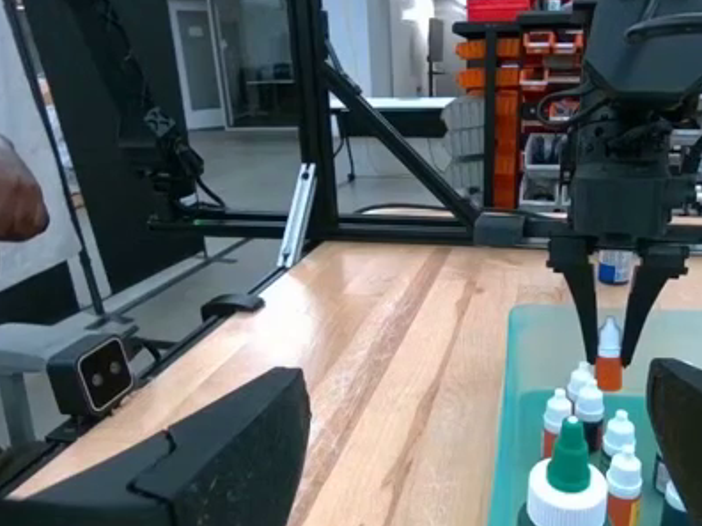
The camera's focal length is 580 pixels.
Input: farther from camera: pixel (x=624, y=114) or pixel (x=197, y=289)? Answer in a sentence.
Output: Pixel (x=197, y=289) is deeper.
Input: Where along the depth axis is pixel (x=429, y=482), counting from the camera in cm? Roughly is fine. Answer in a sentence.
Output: It's about 33cm away.
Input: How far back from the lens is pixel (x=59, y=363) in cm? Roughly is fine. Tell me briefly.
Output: Roughly 41cm from the viewpoint.
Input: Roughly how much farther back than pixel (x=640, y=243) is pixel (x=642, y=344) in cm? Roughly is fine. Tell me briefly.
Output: Around 6cm deeper.
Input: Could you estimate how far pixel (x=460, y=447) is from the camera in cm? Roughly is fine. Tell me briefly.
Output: Roughly 36cm from the viewpoint.
